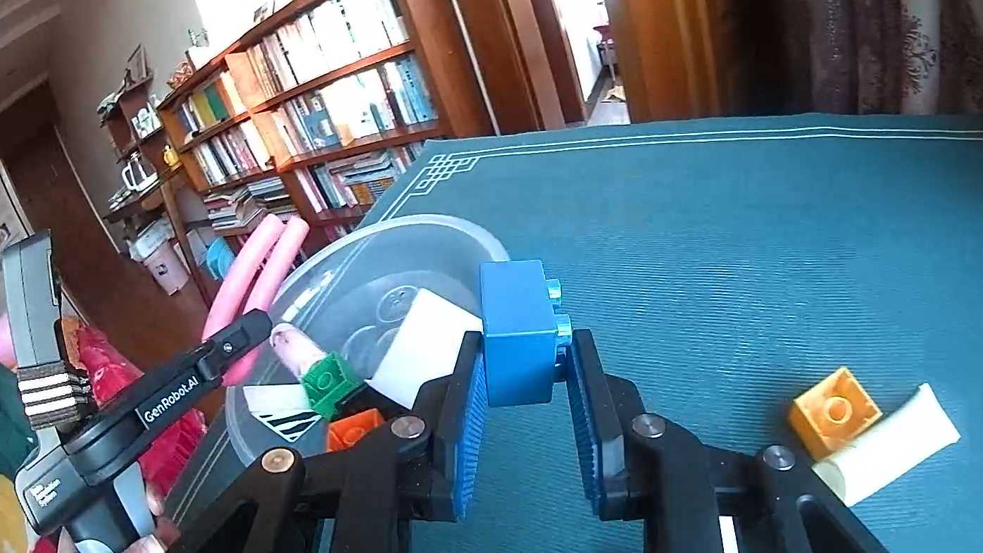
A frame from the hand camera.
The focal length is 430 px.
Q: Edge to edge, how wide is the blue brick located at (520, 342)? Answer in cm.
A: 1.9
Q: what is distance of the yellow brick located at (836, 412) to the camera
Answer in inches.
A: 5.4
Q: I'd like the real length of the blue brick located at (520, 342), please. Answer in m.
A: 0.042
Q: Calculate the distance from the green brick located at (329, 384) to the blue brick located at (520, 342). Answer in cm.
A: 18.4
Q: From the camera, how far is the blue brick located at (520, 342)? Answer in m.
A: 0.107
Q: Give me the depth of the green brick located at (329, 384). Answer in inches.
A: 9.2
